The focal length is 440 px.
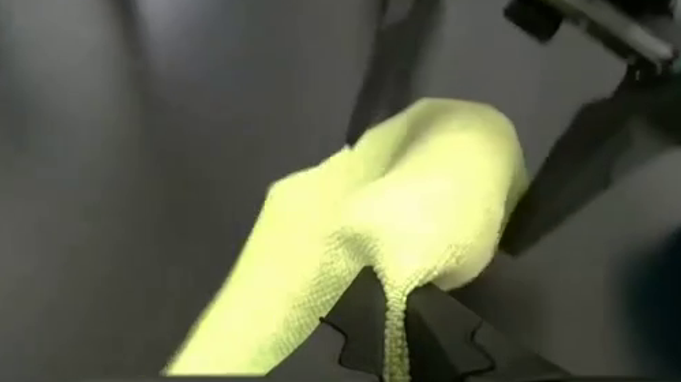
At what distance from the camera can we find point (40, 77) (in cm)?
31.6

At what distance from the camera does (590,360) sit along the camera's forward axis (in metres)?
0.204

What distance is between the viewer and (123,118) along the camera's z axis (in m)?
0.294

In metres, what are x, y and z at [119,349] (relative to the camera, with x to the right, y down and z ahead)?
(-0.102, 0.073, 0.201)

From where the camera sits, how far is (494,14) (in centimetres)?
38.0

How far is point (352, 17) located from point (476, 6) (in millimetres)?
110

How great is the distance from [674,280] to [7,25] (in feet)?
1.609

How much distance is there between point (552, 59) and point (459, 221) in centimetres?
29.2

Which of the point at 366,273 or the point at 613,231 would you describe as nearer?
the point at 366,273

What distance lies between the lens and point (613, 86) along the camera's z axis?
325mm

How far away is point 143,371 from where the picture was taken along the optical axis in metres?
0.195

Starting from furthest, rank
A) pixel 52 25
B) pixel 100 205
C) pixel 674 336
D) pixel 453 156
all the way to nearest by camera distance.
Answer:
pixel 52 25, pixel 100 205, pixel 674 336, pixel 453 156

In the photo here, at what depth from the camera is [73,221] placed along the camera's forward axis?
0.243 meters

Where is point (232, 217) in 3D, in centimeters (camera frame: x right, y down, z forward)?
(-6.1, 1.5, 24.9)

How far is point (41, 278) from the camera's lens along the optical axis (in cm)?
22.2

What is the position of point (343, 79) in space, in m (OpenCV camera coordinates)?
(0.002, -0.080, 0.323)

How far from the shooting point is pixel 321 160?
0.906ft

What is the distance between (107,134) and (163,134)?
0.036 m

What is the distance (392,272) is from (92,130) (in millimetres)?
265

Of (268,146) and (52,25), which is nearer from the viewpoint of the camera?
(268,146)

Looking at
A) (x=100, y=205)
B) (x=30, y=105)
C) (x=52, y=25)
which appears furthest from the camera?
(x=52, y=25)

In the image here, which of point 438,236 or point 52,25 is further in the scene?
point 52,25

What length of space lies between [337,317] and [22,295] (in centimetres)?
21.3
